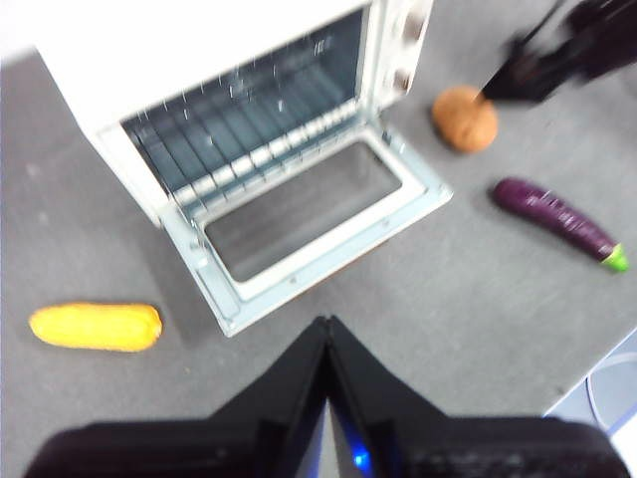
1. How far is the door @ (310, 213) located from the table @ (478, 300) in centimeters?
22.2
2. How far into the scene is the table @ (478, 300), counting from the camera in centimeters?
51.4
3. Give the depth of point (182, 379) relative to the camera. I need it in centimeters.
47.9
4. Report the depth value at point (87, 351). I need it in centimeters.
49.1
5. What distance separates point (242, 399) from the camera in centimeters?
8.5
6. Could you work out the distance between point (242, 399) and point (182, 379) in centimeters?
43.4
7. Going by depth from the camera, is point (378, 413) the nearer one relative to the door @ (310, 213)?
yes
